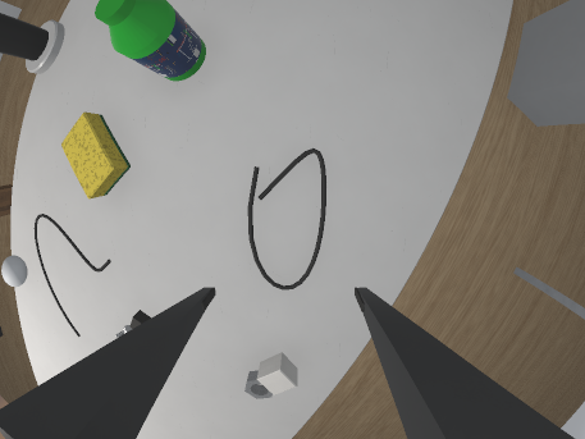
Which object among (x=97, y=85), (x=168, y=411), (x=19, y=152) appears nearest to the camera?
(x=97, y=85)

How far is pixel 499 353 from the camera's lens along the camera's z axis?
1063 millimetres

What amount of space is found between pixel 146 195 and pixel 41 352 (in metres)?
0.532

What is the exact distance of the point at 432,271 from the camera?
3.194ft

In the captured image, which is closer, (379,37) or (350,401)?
(379,37)

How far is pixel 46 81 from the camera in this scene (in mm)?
254

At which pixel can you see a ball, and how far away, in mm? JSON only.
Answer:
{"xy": [14, 270], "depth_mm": 280}

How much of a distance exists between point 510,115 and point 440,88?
995 millimetres

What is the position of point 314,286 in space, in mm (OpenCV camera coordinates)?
(24, 75, 297)

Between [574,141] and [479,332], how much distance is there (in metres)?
1.144

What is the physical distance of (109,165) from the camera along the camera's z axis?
0.242 m

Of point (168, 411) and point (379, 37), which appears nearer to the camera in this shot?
point (379, 37)

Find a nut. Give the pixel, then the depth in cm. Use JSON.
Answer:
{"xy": [257, 388], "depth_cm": 32.7}

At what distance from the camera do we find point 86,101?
0.261 metres

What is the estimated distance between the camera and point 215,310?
310mm

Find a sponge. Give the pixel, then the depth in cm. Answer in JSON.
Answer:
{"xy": [95, 155], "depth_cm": 24.0}

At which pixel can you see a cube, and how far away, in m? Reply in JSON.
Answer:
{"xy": [278, 374], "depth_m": 0.285}

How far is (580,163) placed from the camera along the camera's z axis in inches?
32.22

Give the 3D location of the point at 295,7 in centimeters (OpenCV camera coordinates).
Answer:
(0.0, -23.5, 23.3)

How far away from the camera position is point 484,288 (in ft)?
3.220

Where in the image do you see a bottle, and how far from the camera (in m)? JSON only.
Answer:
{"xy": [151, 33], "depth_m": 0.155}

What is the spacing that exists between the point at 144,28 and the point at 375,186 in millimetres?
261
